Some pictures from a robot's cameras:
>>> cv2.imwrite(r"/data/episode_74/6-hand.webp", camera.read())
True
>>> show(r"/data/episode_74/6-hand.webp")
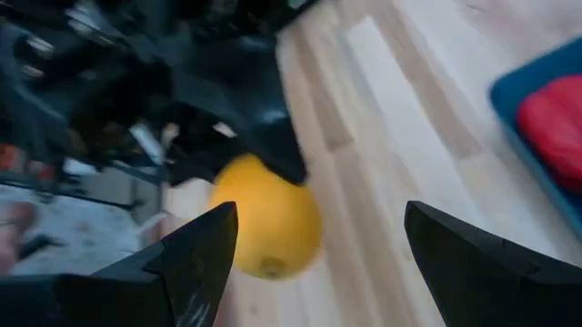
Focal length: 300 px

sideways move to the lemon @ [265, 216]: left by 0.024m
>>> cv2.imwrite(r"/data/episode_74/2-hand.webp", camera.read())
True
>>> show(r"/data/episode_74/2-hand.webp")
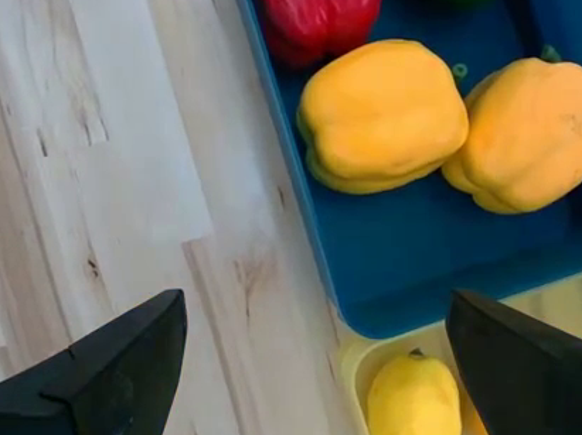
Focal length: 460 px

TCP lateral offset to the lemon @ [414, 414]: right by 0.060m
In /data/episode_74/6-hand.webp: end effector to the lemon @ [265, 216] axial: 0.015m
